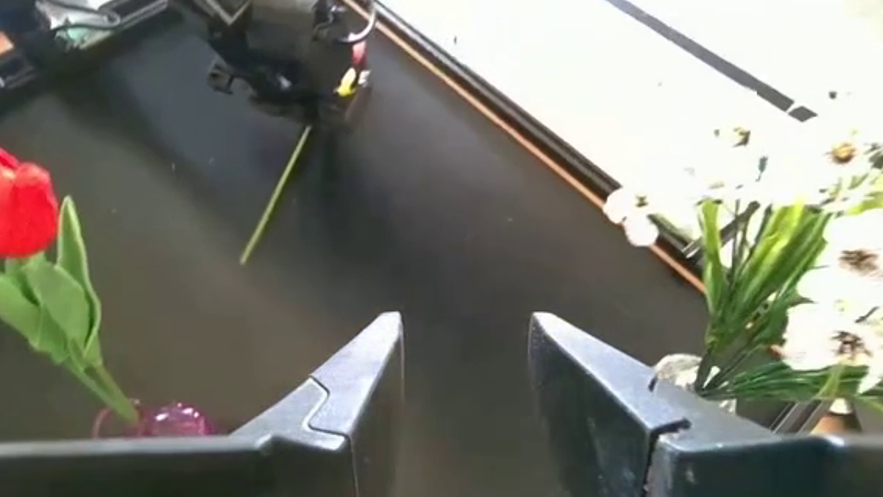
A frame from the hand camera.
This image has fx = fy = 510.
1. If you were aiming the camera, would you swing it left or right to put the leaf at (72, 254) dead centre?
left
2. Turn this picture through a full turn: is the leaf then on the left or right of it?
left
